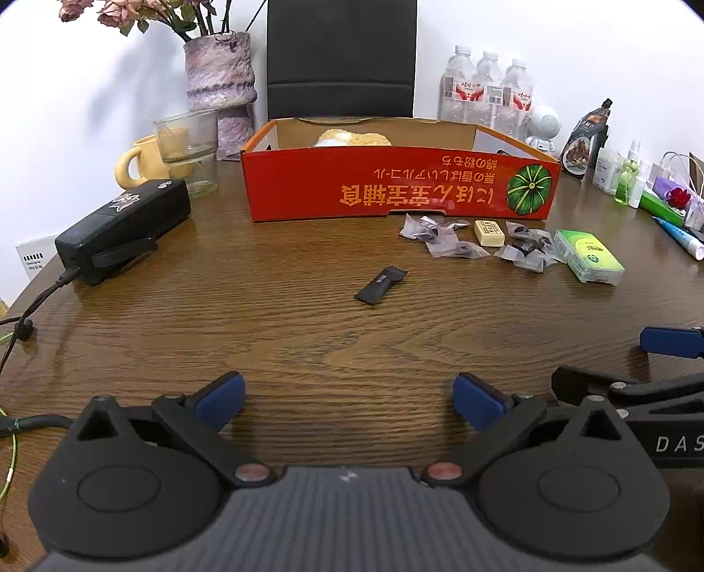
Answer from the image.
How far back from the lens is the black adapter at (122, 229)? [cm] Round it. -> 24
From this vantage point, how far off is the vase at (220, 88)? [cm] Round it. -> 46
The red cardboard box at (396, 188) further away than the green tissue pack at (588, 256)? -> Yep
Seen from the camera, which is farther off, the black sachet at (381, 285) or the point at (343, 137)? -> point at (343, 137)
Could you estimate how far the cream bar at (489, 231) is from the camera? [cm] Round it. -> 27
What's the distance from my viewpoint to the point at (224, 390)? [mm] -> 118
